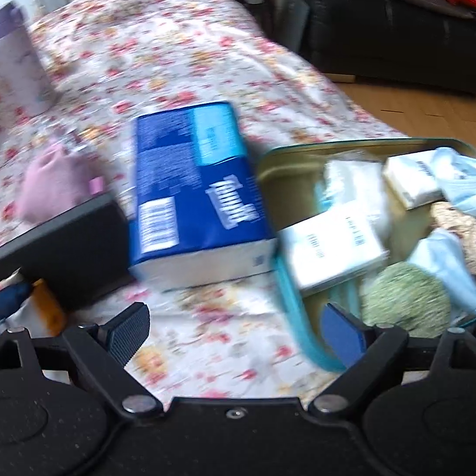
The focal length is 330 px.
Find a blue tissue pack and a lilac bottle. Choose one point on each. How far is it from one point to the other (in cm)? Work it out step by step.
Blue tissue pack: at (201, 228), depth ~ 22.2 cm
Lilac bottle: at (5, 31), depth ~ 29.3 cm
Difference in the image plane ~ 39.6 cm
Depth difference = 29.3 - 22.2 = 7.1 cm
Total distance = sqrt(difference in the image plane**2 + depth difference**2) = sqrt(39.6**2 + 7.1**2) = 40.2 cm
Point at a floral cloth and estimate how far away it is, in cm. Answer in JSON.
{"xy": [123, 55], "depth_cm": 47.9}
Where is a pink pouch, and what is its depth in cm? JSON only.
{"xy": [58, 183], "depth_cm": 27.2}
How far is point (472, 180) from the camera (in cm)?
24.7
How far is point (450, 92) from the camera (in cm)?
109.3
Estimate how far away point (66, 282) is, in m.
0.238
